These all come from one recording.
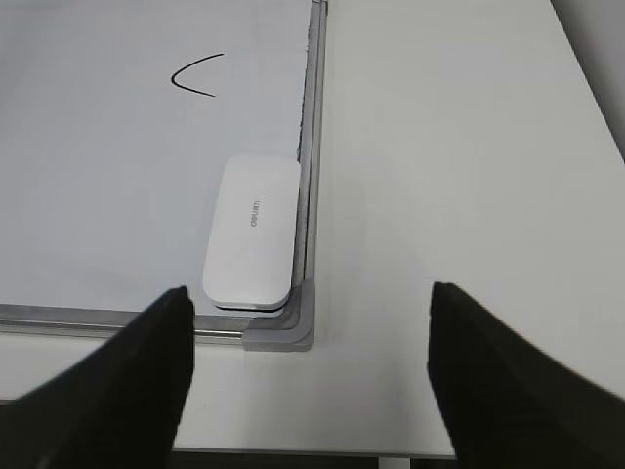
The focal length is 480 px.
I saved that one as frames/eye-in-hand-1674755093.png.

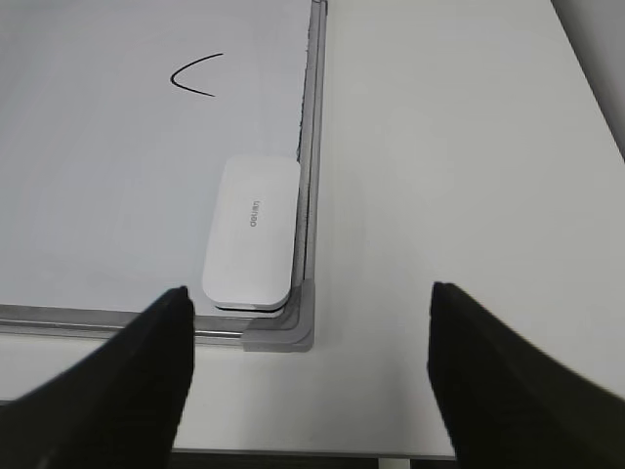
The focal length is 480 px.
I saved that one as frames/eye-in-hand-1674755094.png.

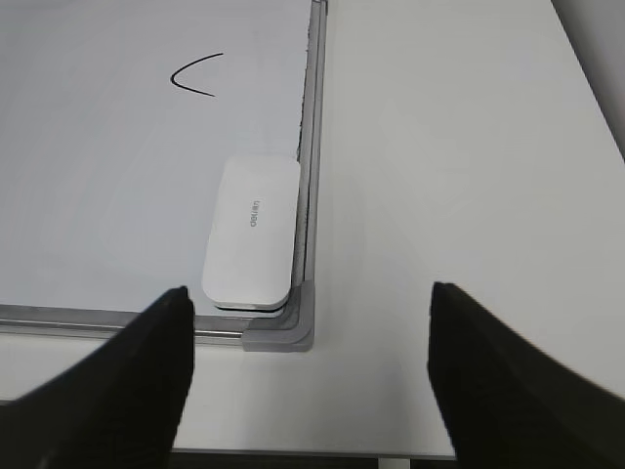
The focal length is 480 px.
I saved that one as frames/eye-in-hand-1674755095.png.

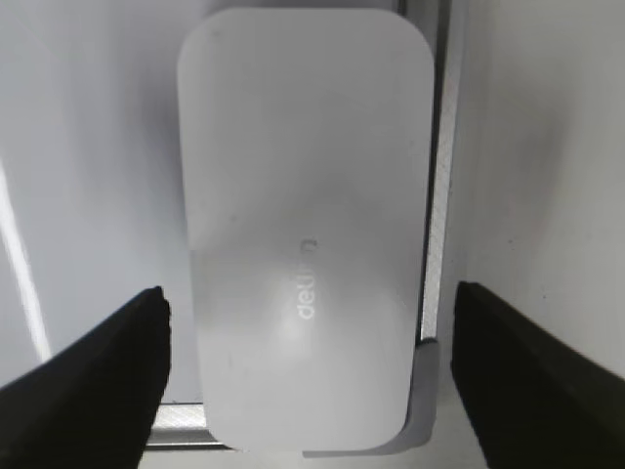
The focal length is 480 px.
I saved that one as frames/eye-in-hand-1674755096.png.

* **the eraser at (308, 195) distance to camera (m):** 0.125
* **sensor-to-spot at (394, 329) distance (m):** 0.141
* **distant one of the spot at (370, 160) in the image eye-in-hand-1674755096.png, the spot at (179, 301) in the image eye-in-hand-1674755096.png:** spot at (179, 301) in the image eye-in-hand-1674755096.png
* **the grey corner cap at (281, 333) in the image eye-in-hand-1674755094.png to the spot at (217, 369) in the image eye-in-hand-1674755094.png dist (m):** 0.048
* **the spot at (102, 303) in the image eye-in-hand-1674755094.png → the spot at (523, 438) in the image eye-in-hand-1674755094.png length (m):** 0.320
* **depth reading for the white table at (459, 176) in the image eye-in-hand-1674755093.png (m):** 0.421
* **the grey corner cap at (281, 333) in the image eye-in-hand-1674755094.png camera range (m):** 0.316
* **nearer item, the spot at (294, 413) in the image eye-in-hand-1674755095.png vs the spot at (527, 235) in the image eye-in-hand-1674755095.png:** spot at (294, 413) in the image eye-in-hand-1674755095.png
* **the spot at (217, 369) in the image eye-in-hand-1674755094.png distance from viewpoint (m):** 0.315
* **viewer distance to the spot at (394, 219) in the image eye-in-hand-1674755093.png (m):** 0.391
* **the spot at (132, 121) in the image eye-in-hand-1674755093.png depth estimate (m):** 0.439
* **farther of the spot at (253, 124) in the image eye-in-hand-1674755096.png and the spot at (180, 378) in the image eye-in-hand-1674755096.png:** spot at (180, 378) in the image eye-in-hand-1674755096.png
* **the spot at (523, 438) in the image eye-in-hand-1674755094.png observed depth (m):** 0.071
